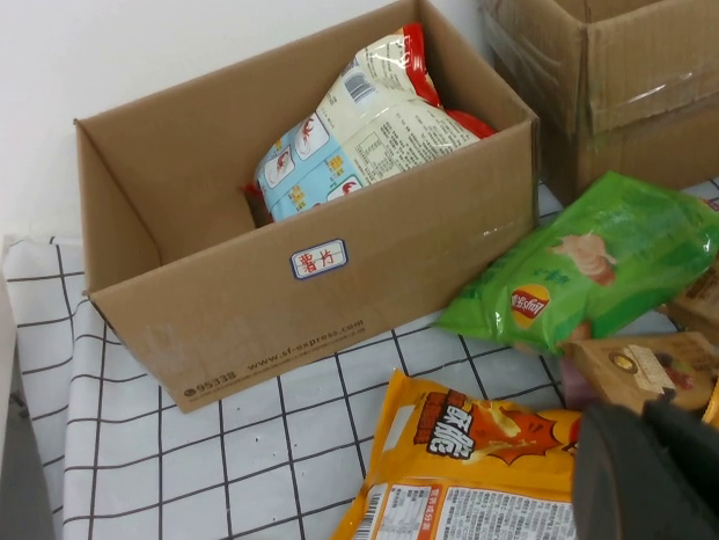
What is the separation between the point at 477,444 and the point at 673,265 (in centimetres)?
19.5

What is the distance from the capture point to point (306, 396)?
21.11 inches

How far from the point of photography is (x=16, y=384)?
0.59 meters

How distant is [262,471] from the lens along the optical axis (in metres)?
0.50

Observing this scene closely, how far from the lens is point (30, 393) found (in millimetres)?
591

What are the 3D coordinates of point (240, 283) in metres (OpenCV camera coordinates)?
(-0.080, 0.009, 0.466)

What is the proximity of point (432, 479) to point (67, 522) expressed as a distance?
272mm

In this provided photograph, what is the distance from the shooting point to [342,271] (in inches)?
19.36

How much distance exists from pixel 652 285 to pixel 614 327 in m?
0.04

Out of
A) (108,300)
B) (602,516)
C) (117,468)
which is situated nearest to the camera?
(602,516)

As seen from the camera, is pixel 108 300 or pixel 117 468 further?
pixel 117 468

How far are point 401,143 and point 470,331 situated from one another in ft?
0.51

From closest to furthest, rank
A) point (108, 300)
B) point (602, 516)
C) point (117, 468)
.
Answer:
point (602, 516), point (108, 300), point (117, 468)

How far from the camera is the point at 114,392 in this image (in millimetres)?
572

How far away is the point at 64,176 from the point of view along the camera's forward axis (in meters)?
0.64

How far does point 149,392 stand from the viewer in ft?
1.87

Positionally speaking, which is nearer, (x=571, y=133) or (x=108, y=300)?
(x=108, y=300)

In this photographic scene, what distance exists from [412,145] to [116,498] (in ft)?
1.11

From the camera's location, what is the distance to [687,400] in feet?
1.37

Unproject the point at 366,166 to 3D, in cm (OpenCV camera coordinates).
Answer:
(0.5, -8.2, 54.9)

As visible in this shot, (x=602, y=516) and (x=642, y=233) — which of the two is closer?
(x=602, y=516)

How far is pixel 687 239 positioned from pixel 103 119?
18.00 inches

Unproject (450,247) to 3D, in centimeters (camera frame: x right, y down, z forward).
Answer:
(6.7, -1.7, 51.3)
